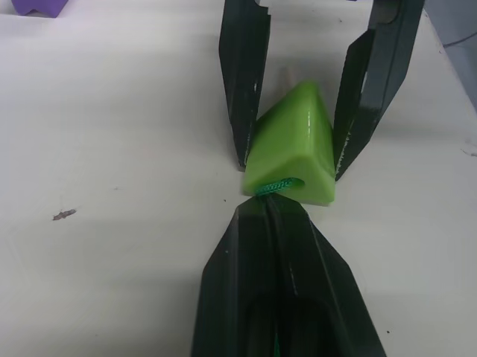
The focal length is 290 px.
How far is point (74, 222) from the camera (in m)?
0.10
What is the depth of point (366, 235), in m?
0.10
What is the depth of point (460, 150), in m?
0.12
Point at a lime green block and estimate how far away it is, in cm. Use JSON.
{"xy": [292, 146], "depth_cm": 8.7}
